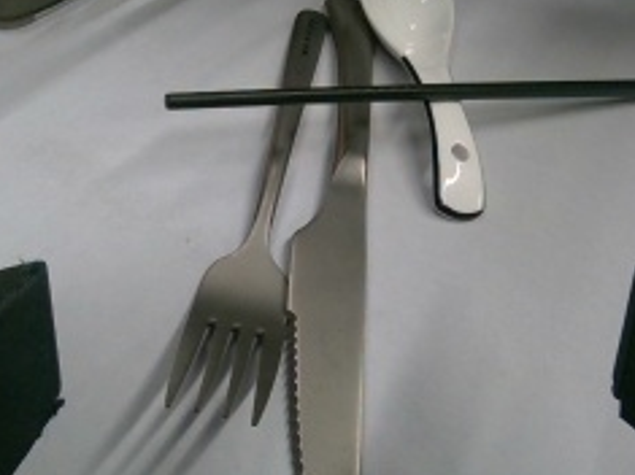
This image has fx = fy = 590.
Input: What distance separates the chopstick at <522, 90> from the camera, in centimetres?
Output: 21.7 cm
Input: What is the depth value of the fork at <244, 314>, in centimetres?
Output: 14.5 cm
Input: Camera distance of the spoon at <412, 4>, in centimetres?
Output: 24.0 cm
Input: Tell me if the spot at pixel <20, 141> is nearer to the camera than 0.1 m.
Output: nope
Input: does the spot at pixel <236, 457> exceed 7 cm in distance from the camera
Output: yep
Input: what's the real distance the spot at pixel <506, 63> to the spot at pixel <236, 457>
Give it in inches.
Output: 8.0 in
